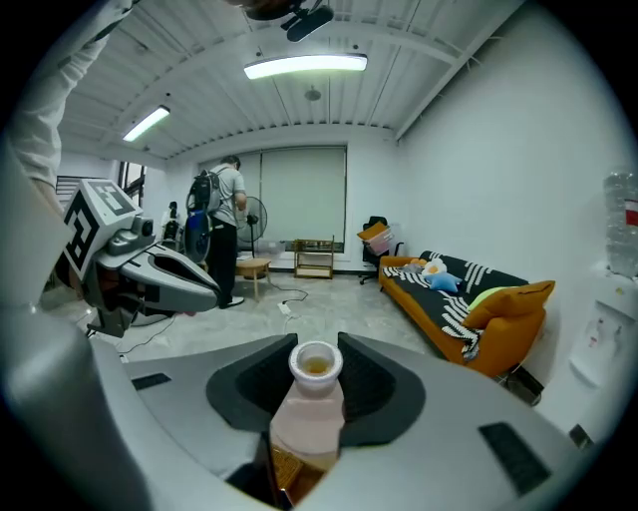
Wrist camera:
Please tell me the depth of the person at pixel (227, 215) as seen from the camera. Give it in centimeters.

133.8 centimeters

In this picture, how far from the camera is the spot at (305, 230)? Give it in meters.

3.025 meters

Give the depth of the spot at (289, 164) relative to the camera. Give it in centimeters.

283.2 centimeters

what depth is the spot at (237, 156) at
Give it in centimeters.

282.1 centimeters

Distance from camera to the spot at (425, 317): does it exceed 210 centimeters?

no

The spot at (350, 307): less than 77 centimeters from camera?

no

